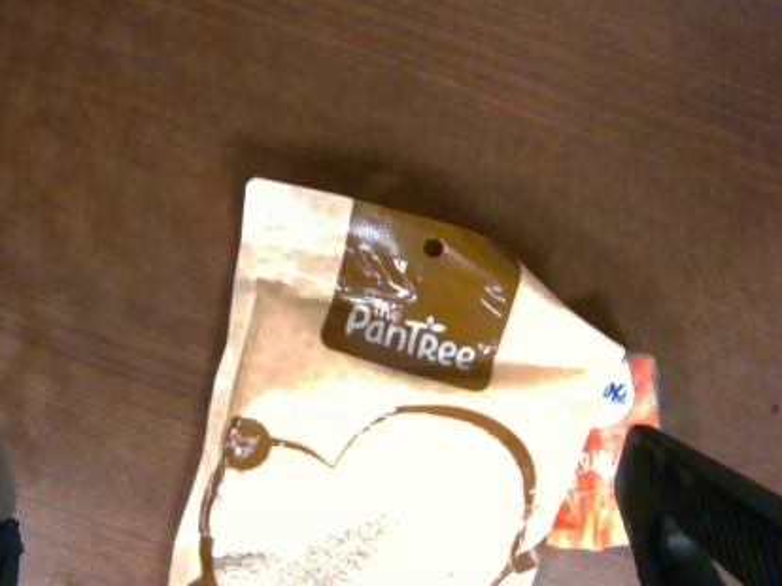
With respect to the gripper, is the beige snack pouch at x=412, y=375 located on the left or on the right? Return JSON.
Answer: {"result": "right"}
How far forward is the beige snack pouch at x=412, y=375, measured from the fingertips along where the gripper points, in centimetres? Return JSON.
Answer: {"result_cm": 12.7}
